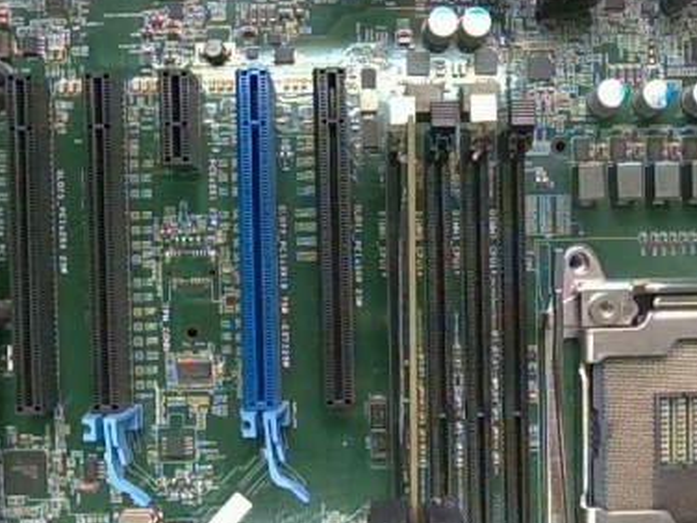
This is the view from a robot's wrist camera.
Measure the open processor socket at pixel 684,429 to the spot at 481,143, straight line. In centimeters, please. about 9.7 cm
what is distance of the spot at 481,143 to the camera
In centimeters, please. about 19.4 cm
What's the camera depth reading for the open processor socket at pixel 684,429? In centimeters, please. about 19.8 cm
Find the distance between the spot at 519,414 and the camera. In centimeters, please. about 20.0 cm
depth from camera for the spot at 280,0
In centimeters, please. about 20.4 cm
